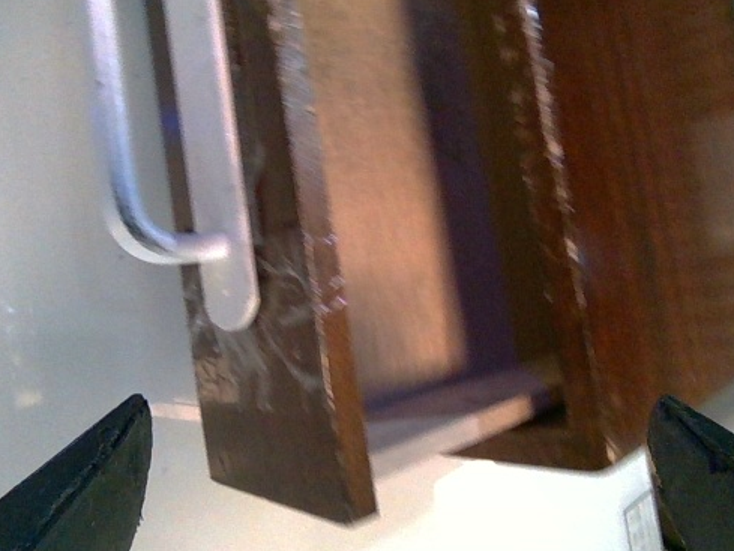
distance from camera to the spot at (236, 233) (millimeters): 161
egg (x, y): not found
handle position in the image: (188, 111)
